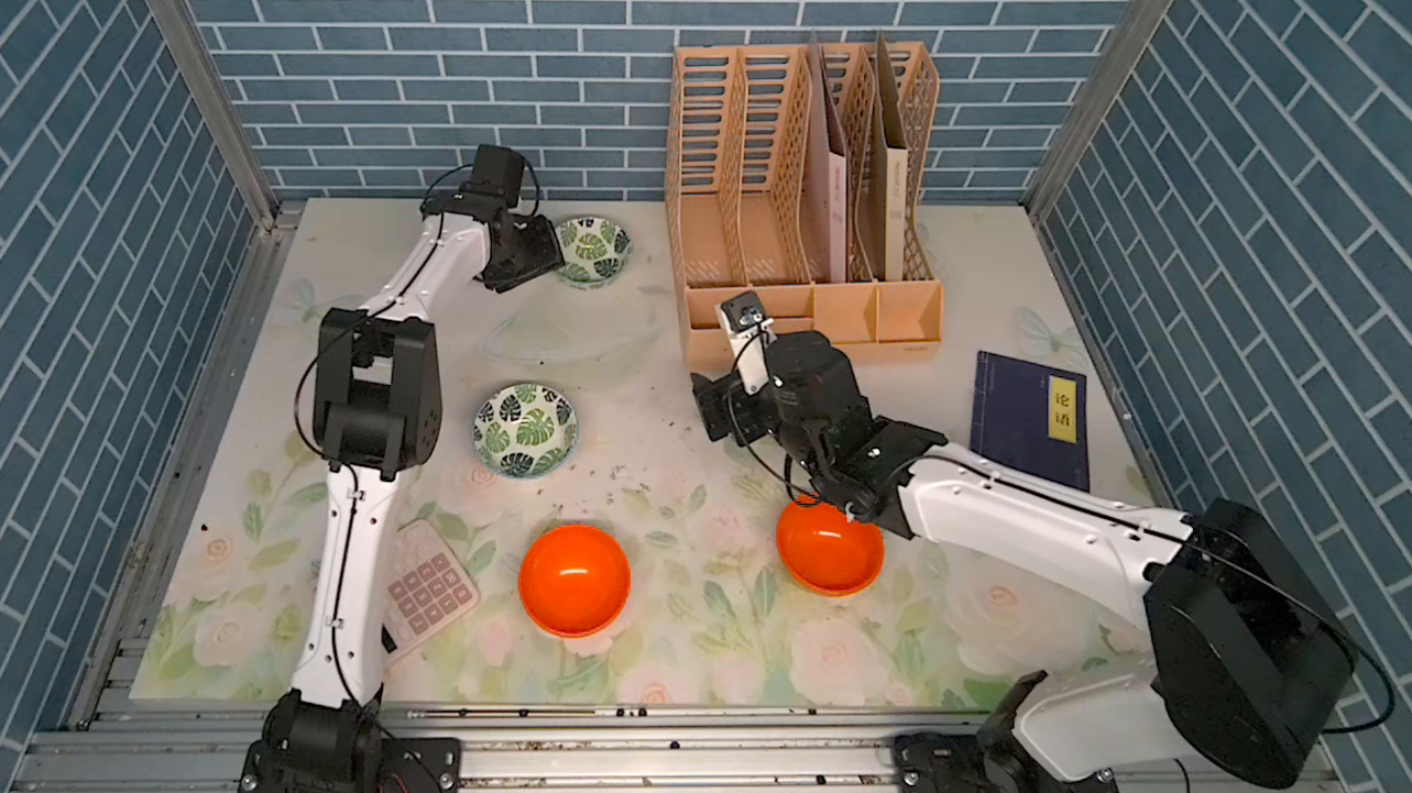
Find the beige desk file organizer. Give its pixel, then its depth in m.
(784, 164), 1.171 m
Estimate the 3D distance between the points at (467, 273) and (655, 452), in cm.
34.9
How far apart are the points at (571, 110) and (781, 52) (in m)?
0.296
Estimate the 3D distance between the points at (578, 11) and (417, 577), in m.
0.689
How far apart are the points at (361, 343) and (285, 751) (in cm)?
33.2
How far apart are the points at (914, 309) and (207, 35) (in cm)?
99.0
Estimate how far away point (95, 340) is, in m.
0.868
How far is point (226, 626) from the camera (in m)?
0.845
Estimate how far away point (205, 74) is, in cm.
106.0
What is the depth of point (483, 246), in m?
0.816
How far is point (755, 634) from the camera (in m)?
0.843
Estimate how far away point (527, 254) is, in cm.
98.3
